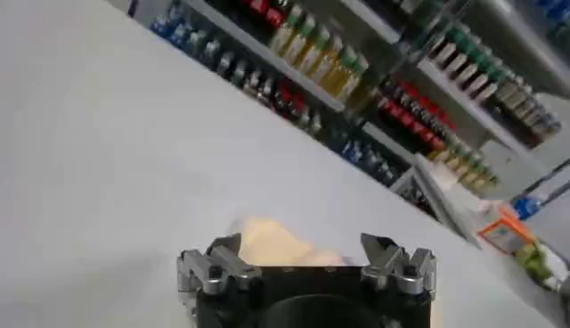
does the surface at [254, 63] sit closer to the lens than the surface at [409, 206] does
No.
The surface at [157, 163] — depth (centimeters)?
Approximately 29.1 centimeters.
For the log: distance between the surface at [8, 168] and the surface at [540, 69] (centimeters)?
Approximately 195.9 centimeters.
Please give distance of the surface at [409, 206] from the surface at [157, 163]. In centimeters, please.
Approximately 57.4 centimeters.
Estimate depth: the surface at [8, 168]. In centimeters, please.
Approximately 20.2 centimeters.
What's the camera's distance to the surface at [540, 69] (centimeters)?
Approximately 143.5 centimeters.
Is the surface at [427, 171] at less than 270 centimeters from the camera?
Yes.
